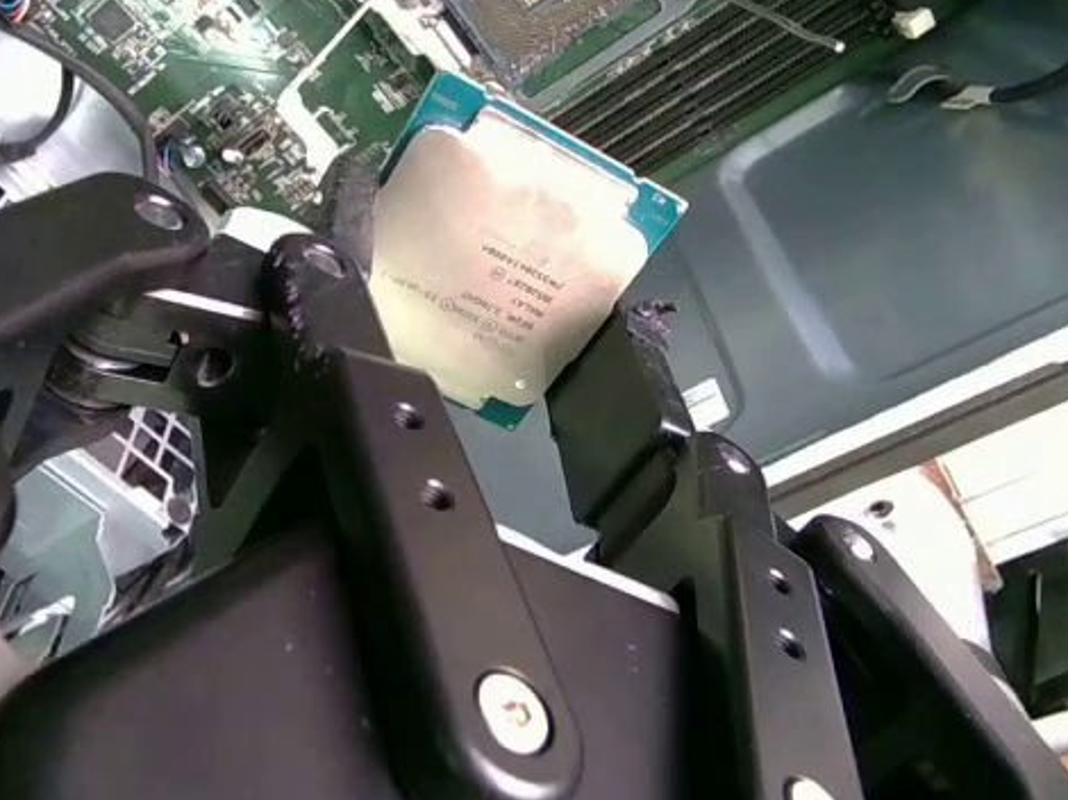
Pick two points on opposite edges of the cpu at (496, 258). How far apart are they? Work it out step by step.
Physical span ≈ 4.2 cm
Edge pixels: (378, 189), (603, 321)
Span in the image = √((603 − 378)² + (321 − 189)²) = 261 px
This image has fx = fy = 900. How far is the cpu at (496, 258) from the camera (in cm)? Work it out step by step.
Depth = focal length × physical span ÷ span in the image = 900 × 4.2 ÷ 261 = 14.5 cm
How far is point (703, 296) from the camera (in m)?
0.278
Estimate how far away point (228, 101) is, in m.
0.313
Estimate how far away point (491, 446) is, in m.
0.286
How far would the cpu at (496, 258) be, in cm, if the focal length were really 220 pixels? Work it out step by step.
Depth = focal length × physical span ÷ span in the image = 220 × 4.2 ÷ 261 = 3.5 cm
